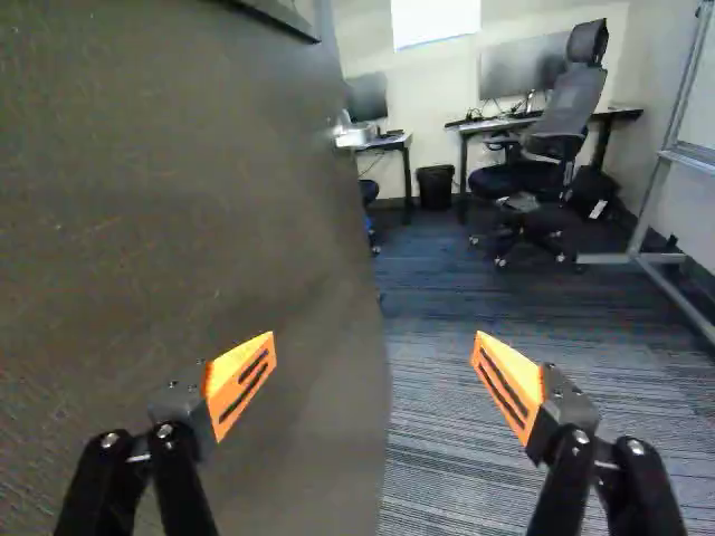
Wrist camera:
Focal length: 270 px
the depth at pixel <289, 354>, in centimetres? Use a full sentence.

The distance between the lens and pixel <289, 354> is 34.8 cm.

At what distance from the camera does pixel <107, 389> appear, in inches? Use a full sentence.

The range from the camera to pixel <107, 389> is 6.0 in.

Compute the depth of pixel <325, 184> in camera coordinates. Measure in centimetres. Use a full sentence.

Measured from the camera, pixel <325, 184> is 48.7 cm away.

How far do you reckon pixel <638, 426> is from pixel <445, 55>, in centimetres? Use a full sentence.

Pixel <638, 426> and pixel <445, 55> are 279.3 cm apart.

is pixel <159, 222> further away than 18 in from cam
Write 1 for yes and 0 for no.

0

